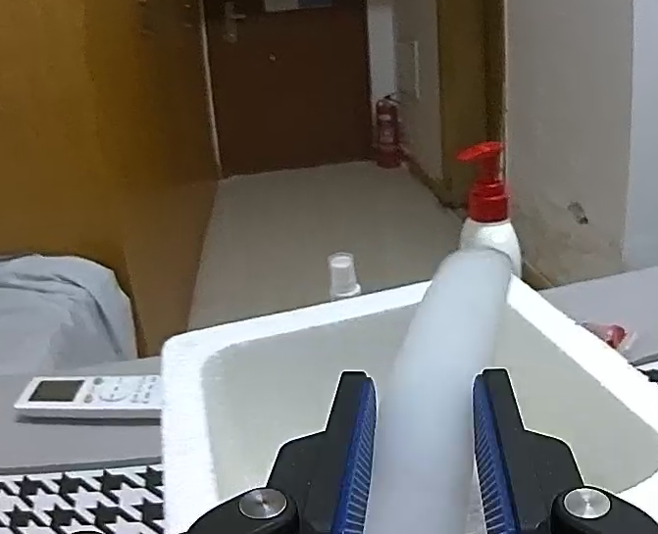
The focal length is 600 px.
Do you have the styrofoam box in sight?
yep
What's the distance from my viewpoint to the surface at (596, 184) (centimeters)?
~154 cm
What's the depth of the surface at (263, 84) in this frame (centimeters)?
~373 cm
